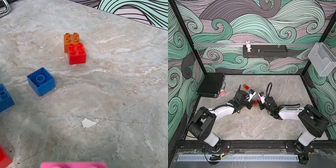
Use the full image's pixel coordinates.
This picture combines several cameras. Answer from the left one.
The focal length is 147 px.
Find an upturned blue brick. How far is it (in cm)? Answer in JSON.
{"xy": [40, 82], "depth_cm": 23.0}
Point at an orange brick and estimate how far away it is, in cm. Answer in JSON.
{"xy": [71, 38], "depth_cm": 30.3}
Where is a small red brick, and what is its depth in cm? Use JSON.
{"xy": [76, 53], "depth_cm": 27.2}
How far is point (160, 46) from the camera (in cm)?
32.5
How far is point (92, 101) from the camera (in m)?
0.23
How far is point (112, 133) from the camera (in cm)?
20.5
